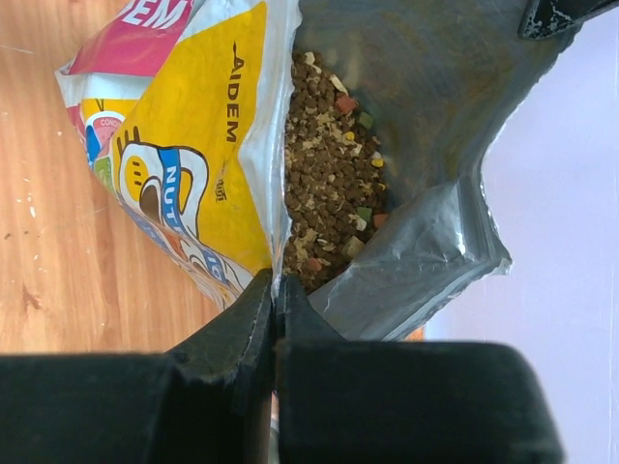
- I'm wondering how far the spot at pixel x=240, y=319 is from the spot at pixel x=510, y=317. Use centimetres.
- 54.5 cm
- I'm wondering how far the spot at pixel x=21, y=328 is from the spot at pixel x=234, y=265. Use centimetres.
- 29.6 cm
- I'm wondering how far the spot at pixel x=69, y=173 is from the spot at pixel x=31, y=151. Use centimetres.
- 3.3 cm
